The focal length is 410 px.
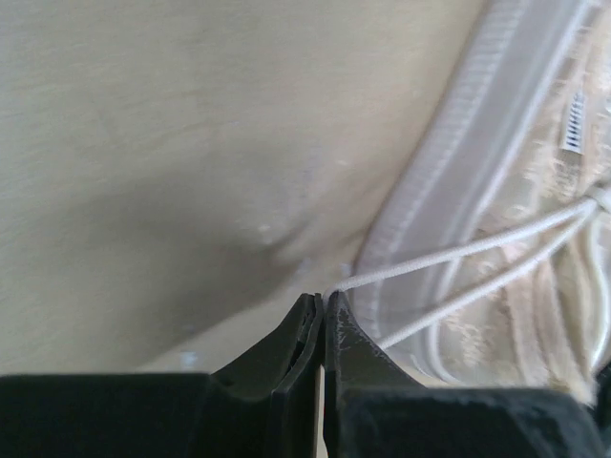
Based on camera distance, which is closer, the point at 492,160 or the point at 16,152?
the point at 16,152

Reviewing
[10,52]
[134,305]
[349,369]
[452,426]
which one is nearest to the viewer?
[452,426]

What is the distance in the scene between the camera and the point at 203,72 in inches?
5.10

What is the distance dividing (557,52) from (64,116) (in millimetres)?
166

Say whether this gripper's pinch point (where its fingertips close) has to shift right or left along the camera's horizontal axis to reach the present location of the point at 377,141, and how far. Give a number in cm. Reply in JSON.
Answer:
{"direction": "right", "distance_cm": 2.3}

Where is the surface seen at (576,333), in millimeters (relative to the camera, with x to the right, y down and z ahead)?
(102, 40, 144)

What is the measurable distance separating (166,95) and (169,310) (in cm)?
7.0

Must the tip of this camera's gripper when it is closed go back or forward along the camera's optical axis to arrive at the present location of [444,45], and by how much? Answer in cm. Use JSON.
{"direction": "forward", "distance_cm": 2.5}

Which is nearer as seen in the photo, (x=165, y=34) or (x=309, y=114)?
(x=165, y=34)

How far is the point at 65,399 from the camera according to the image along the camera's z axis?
0.110 feet

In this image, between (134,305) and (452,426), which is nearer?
(452,426)

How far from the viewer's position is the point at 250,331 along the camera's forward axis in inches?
6.37

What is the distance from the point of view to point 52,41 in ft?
0.36

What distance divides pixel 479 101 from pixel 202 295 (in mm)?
132

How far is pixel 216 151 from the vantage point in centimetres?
13.8

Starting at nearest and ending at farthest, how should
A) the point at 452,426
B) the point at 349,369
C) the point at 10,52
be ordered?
the point at 452,426 → the point at 349,369 → the point at 10,52

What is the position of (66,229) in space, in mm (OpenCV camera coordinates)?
(-67, 0, 123)

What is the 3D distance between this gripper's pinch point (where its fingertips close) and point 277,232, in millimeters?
32

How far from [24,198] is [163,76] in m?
0.05

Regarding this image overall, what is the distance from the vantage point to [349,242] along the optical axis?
17.5cm

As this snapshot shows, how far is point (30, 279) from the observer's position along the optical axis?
122 millimetres

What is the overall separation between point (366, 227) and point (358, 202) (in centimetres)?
1.2

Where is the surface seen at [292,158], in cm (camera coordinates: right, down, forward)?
(-0.4, -2.6, 15.2)

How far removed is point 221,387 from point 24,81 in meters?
0.11

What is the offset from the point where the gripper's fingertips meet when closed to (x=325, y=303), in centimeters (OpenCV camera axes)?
(-0.1, -0.3, -1.9)

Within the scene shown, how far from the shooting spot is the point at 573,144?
0.487 ft

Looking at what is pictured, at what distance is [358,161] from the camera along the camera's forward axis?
0.17 meters
